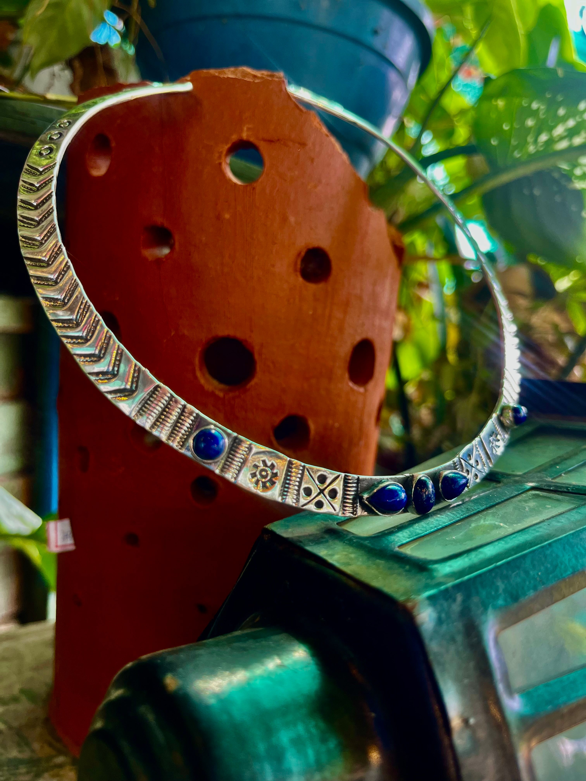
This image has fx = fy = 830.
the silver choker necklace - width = 13cm
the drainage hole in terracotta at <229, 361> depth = 23cm
